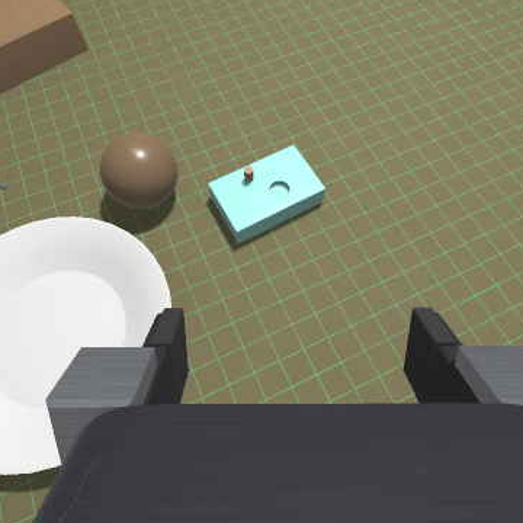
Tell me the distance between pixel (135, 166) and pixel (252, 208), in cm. 10.3 cm.
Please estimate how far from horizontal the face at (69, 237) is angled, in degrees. 31 deg.
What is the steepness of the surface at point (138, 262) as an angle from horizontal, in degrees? 31 deg.
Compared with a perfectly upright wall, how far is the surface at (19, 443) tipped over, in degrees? 59 deg.
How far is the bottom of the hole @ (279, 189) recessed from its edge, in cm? 0.6 cm.
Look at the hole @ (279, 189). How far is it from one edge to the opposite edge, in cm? 1.8 cm.
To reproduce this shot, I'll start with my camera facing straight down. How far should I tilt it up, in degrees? 23 deg.
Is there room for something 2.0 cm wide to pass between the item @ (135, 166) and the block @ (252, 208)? Yes.
